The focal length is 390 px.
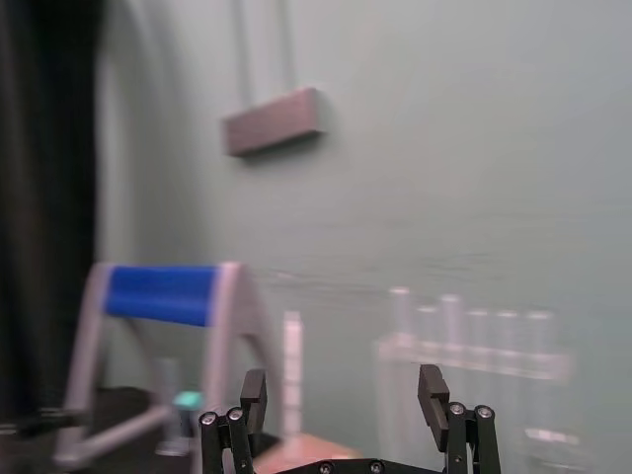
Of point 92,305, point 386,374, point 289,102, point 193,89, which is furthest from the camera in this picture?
point 193,89

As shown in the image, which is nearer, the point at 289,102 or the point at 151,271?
the point at 151,271

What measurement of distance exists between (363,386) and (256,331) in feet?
1.41

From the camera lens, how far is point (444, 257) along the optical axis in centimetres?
66.7

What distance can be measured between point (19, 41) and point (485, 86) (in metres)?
0.97

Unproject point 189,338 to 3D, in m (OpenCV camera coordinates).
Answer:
(-0.379, 0.275, 1.125)

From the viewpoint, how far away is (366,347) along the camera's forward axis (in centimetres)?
78.0

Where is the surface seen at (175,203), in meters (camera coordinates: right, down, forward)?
(-0.415, -0.113, 1.115)

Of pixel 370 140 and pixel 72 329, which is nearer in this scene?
pixel 370 140

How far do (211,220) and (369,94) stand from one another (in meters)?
0.53

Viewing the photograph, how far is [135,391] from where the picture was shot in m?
0.79

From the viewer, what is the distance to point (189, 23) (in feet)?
3.27

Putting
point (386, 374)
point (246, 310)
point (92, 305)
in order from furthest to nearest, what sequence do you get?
point (92, 305) > point (246, 310) > point (386, 374)

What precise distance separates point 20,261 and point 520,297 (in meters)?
1.00

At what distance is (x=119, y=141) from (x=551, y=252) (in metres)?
1.26

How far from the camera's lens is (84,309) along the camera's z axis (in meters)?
0.91

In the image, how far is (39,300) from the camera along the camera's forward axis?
84.4cm

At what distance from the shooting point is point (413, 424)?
0.41 m

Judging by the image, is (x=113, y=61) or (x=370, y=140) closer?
(x=370, y=140)

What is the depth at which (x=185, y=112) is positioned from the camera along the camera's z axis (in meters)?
1.05

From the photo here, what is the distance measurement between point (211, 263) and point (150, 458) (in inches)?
22.16

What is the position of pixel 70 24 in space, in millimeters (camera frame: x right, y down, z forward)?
(-733, -645, 1133)

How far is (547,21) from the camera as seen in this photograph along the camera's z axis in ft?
1.78
